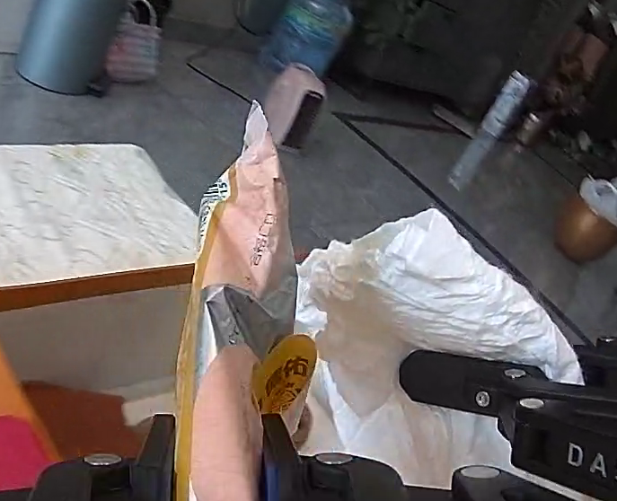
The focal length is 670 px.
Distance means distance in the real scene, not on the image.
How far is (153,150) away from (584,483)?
5.059 feet

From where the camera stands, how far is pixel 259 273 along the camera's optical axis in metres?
0.131

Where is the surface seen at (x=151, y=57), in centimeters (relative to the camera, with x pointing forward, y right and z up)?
(184.3, -44.1, 56.0)

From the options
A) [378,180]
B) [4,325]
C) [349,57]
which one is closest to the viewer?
[4,325]

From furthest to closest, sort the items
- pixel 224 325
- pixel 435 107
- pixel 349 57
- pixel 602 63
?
pixel 602 63, pixel 435 107, pixel 349 57, pixel 224 325

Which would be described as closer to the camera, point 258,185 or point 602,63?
point 258,185

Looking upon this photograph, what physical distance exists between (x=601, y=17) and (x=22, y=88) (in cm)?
424.0

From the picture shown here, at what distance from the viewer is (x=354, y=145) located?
7.517 feet

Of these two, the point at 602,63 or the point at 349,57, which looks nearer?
the point at 349,57

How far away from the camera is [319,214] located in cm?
174.0

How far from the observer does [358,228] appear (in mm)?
1783

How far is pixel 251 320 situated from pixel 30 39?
1.680 meters

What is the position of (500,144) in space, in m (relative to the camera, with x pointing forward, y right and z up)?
(3.439, 1.024, 0.560)

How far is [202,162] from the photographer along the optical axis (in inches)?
65.77

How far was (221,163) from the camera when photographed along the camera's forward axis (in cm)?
171.0

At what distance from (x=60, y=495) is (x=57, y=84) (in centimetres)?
169.5

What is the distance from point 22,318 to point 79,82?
1.480 m

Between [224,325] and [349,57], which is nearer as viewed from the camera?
[224,325]

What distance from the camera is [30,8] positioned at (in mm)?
1594

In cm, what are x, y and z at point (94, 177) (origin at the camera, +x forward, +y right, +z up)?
(61.7, -20.2, 7.1)

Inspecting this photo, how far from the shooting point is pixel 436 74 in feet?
9.930

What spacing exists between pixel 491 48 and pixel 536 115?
0.890 meters

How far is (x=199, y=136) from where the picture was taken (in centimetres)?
177.9
